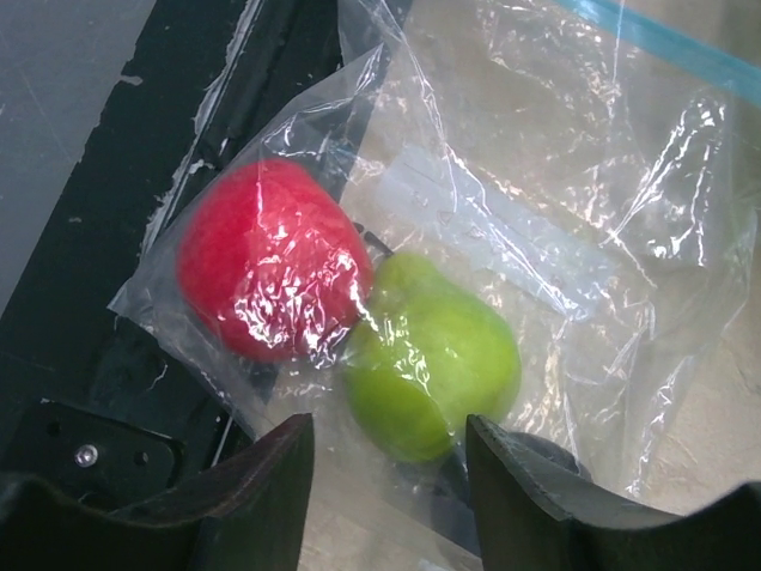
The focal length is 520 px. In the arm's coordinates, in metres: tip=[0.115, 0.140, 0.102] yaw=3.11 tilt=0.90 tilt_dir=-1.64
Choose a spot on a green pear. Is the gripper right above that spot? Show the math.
Green pear: pixel (431, 359)
Where the gripper would land: (384, 413)
Error right in the image ≈ 0.016 m
Error up in the image ≈ 0.019 m
Image right, in the arm's axes = (cos(yaw), sin(yaw)) = (cos(3.11), sin(3.11)) = (-1.000, 0.032)
Image up, in the arm's axes = (-sin(yaw), cos(yaw)) = (-0.032, -1.000)
Move = error right × image right + error up × image up = 0.016 × (-1.000, 0.032) + 0.019 × (-0.032, -1.000) = (-0.017, -0.018) m
New position = tip + move = (0.115, 0.140) + (-0.017, -0.018) = (0.098, 0.122) m
Length of the move = √((-0.017)² + (-0.018)²) = 0.025 m
Lined up (within 0.02 m)? 0.025 ≥ 0.02, so no
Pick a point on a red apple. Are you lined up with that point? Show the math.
Red apple: pixel (273, 262)
Where the gripper would land: (384, 413)
Error right in the image ≈ -0.039 m
Error up in the image ≈ 0.052 m
Image right, in the arm's axes = (cos(yaw), sin(yaw)) = (cos(3.11), sin(3.11)) = (-1.000, 0.032)
Image up, in the arm's axes = (-sin(yaw), cos(yaw)) = (-0.032, -1.000)
Move = error right × image right + error up × image up = -0.039 × (-1.000, 0.032) + 0.052 × (-0.032, -1.000) = (0.037, -0.053) m
New position = tip + move = (0.115, 0.140) + (0.037, -0.053) = (0.152, 0.087) m
Length of the move = √(0.037² + (-0.053)²) = 0.065 m
Lined up (within 0.02 m)? 0.065 ≥ 0.02, so no
